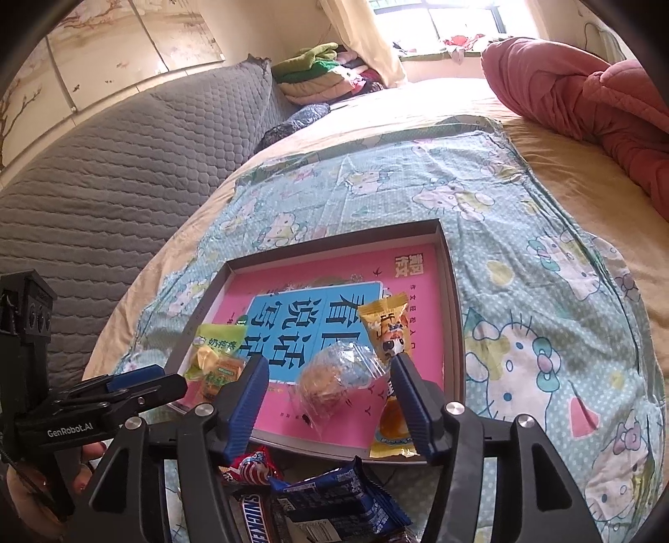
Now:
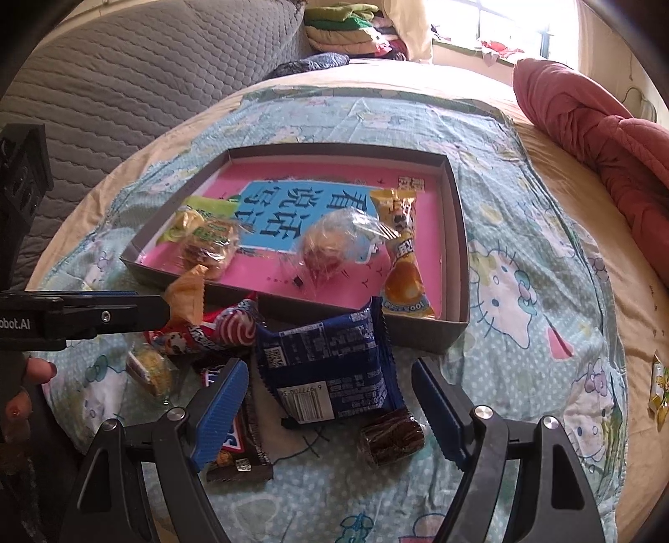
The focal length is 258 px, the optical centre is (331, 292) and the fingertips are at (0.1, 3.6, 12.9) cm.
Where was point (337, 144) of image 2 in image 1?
[327, 238]
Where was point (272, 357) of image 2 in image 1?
[283, 504]
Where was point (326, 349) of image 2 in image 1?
[322, 499]
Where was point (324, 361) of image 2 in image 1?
[323, 507]
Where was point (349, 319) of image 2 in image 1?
[336, 480]
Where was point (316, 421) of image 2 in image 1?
[328, 541]
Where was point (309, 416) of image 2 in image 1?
[322, 539]
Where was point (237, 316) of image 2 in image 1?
[254, 465]
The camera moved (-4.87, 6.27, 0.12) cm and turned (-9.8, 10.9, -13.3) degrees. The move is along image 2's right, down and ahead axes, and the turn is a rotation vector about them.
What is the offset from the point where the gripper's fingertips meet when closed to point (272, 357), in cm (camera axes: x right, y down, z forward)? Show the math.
Match in image 1: (283, 504)
Lens distortion: too large to triangulate
Depth ~ 12.1 cm
Right of the camera ~ -2.9 cm
Down from the camera ~ 3.2 cm
From the fingertips = (right, down, depth) - fingertips = (-2.9, 3.2, 12.1) - (0.1, 3.6, 12.9) = (-3.0, -0.4, -0.8) cm
Is that point where the fingertips would close? maybe
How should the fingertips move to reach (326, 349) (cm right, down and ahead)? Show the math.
Match in image 1: (322, 499)
Lens distortion: too large to triangulate
Depth ~ 12.0 cm
Right of the camera = (x - centre x) * depth / focal length = (326 - 331) * 12.0 / 258 = -0.2 cm
Down from the camera = (y - centre y) * depth / focal length = (349 - 292) * 12.0 / 258 = 2.7 cm
From the fingertips = (right, down, depth) - fingertips = (-0.2, 2.7, 12.0) - (0.1, 3.6, 12.9) = (-0.3, -0.9, -0.9) cm
Is that point where the fingertips would close? maybe
